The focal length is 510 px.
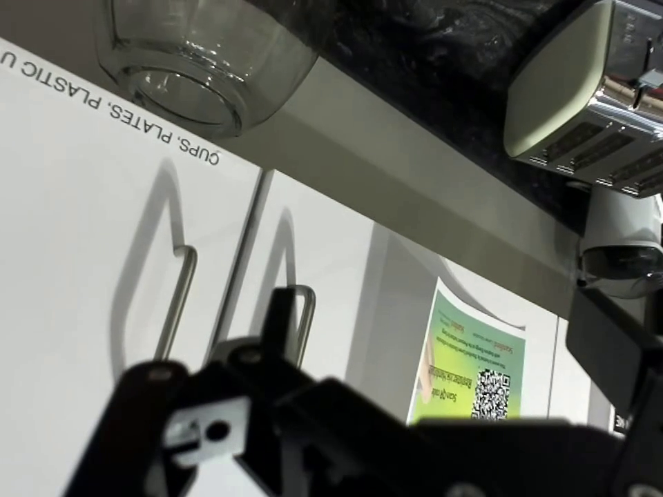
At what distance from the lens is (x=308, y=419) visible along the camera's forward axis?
8.8 centimetres

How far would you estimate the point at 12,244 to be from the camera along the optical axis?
271 mm

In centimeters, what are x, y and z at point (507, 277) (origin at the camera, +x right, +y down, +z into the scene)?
(37.5, 6.1, 107.8)

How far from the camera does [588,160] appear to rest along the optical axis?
2.664ft

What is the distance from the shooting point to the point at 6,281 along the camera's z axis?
0.268 meters

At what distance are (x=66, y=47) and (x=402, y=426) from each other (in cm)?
70.9

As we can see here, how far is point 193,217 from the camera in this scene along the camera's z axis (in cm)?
33.0

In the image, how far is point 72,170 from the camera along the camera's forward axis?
291mm

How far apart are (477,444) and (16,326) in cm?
26.2

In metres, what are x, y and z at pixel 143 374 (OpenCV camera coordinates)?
(-0.039, 0.026, 0.106)

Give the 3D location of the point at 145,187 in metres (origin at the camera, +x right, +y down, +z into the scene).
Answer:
(-0.115, -0.038, 0.314)

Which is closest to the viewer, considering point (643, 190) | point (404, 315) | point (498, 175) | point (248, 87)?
point (404, 315)

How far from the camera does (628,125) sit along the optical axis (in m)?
0.698

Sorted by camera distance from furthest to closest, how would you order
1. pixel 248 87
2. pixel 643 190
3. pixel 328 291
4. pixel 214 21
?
1. pixel 643 190
2. pixel 214 21
3. pixel 248 87
4. pixel 328 291

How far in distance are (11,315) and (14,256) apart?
3.1cm

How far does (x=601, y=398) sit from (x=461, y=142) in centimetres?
56.8

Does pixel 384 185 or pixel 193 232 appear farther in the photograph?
pixel 384 185

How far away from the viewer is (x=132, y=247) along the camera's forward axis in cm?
30.6

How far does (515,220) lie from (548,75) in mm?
397

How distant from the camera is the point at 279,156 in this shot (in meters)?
0.777

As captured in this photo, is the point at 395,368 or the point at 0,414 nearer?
the point at 0,414

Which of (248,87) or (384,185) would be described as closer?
(248,87)

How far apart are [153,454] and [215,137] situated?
0.538 metres
